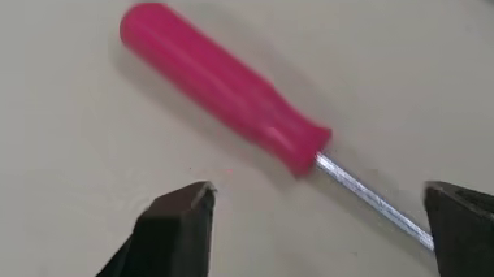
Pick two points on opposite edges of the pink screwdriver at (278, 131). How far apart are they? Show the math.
True span: about 1.6 cm
Opposite edges: (266, 148), (295, 110)
Span in the image = sqrt((295 - 266)^2 + (148 - 110)^2) = 48 px
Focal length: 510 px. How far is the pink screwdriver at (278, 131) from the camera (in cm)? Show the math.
Depth = focal length * true span / span in the image = 510 * 1.6 / 48 = 17.0 cm
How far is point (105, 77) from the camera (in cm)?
20.1
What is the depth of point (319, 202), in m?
0.179
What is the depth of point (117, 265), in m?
0.070
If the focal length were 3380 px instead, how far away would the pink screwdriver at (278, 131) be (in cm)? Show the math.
Depth = focal length * true span / span in the image = 3380 * 1.6 / 48 = 112.7 cm
